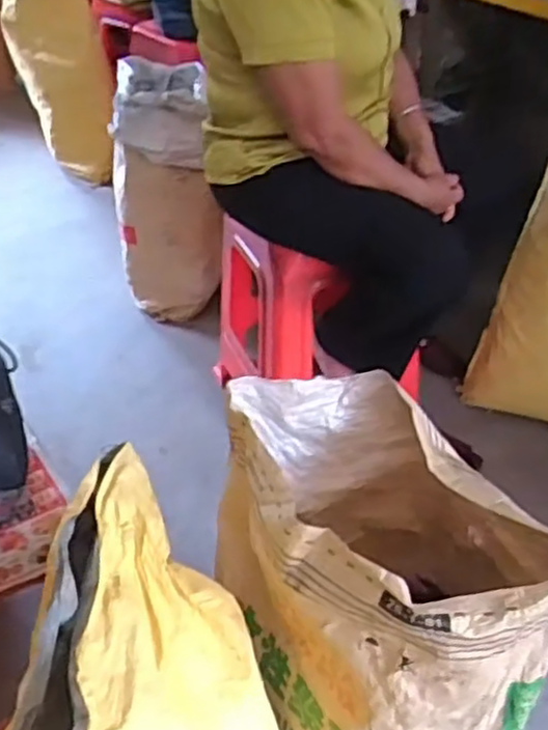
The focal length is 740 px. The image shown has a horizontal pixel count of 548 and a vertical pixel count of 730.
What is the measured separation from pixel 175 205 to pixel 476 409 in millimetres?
950

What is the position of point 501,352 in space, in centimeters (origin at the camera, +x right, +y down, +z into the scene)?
(55.2, -2.8, 179.2)

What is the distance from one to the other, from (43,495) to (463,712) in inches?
22.70

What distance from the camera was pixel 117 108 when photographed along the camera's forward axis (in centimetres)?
195.7

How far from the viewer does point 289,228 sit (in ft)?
4.831

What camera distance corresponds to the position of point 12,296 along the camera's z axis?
8.253 ft

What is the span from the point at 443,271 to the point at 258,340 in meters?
0.418

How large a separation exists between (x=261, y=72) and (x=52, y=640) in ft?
3.072

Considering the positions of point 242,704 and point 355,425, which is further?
point 355,425

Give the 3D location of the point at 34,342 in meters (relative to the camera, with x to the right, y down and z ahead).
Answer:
(-0.693, -0.053, 2.251)

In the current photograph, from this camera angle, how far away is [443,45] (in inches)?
97.07

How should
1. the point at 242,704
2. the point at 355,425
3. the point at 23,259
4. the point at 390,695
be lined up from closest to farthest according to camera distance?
the point at 390,695 < the point at 242,704 < the point at 355,425 < the point at 23,259

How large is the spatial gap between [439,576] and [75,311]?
1654 millimetres

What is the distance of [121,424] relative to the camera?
2.079 m

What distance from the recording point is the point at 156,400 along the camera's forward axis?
2141 millimetres

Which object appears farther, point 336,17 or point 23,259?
point 23,259

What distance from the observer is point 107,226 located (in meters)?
2.780

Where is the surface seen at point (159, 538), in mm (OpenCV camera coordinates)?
(-128, 196, 820)

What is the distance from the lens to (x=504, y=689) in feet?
2.173

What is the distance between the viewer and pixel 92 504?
2.662ft

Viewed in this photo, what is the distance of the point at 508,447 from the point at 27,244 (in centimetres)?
180.6

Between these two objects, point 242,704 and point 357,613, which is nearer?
point 357,613

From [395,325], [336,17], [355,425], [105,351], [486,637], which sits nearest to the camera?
[486,637]
